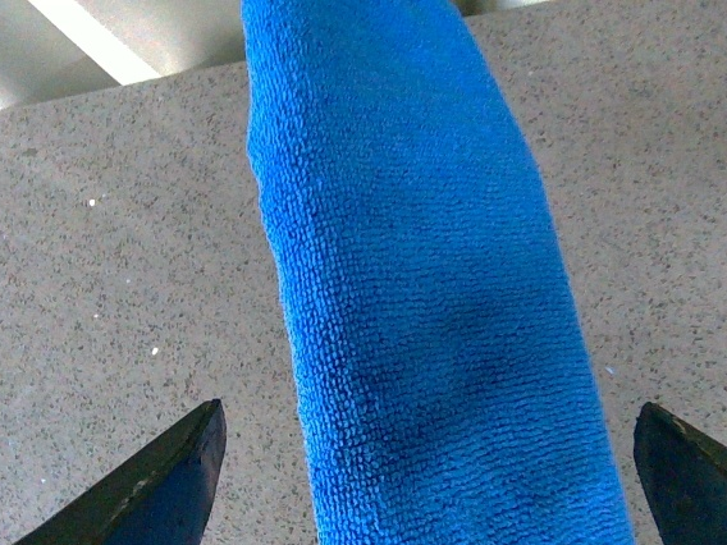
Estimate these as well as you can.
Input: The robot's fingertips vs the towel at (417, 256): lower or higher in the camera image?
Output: lower
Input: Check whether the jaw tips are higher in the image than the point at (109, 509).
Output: yes
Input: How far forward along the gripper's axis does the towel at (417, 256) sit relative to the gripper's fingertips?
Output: 5.6 centimeters
